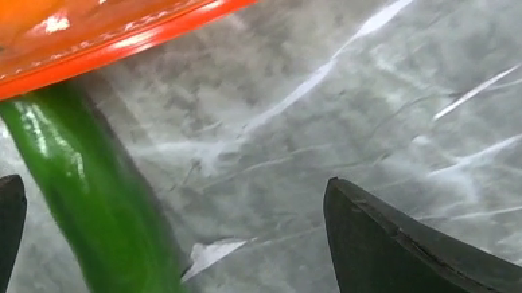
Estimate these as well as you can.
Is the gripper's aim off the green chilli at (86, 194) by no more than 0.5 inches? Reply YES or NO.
NO.
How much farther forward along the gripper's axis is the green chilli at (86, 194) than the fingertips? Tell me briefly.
About 0.3 inches, forward only.
